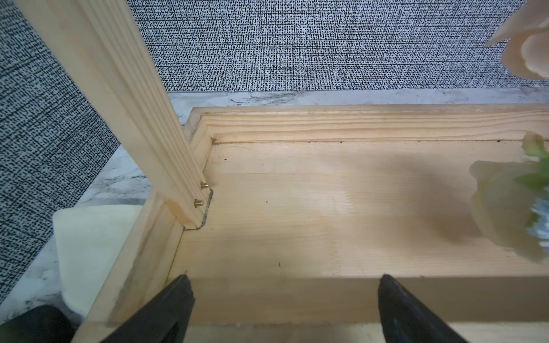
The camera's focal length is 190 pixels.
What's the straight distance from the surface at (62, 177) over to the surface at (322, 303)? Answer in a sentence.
The surface at (62, 177) and the surface at (322, 303) are 370mm apart.
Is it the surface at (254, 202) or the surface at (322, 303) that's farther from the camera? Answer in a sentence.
For the surface at (254, 202) versus the surface at (322, 303), the deeper object is the surface at (254, 202).
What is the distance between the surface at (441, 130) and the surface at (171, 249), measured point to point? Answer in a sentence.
The actual distance between the surface at (441, 130) and the surface at (171, 249) is close to 352mm.
